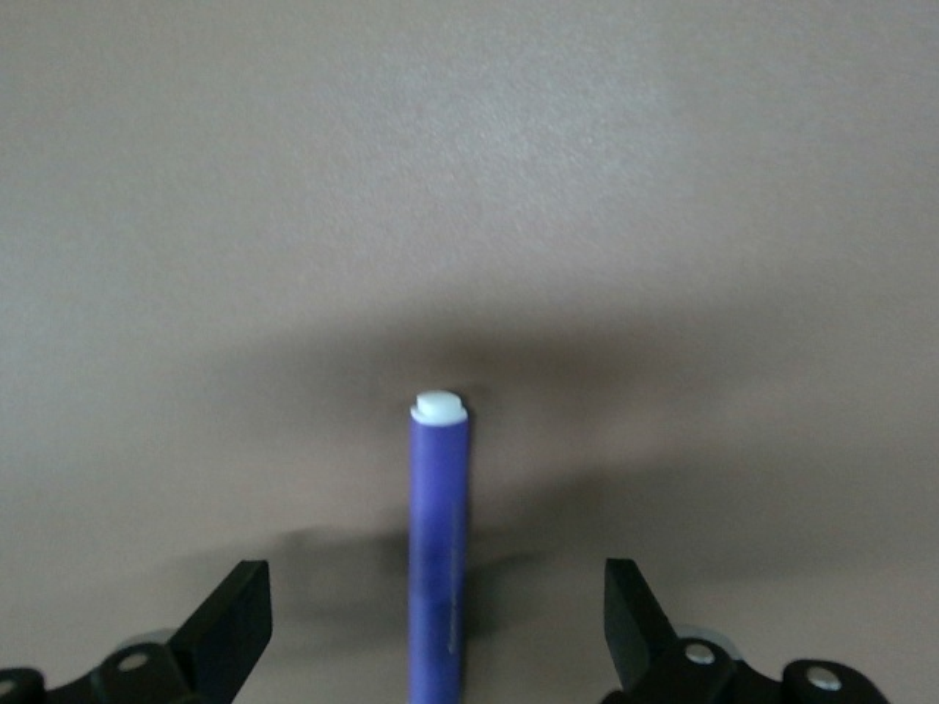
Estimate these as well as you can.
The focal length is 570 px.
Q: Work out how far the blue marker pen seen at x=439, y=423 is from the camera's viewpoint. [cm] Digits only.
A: 14.6
